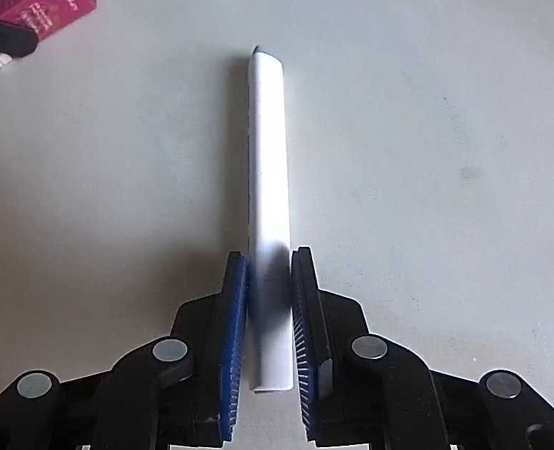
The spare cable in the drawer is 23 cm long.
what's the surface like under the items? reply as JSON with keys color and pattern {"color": "light grey", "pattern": "plain"}
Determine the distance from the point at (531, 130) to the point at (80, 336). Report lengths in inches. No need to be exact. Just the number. 7
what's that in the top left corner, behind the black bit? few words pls part of a pinkish-red package
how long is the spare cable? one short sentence The spare cable is 23 cm long.
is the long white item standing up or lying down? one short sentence The long white item is lying down.
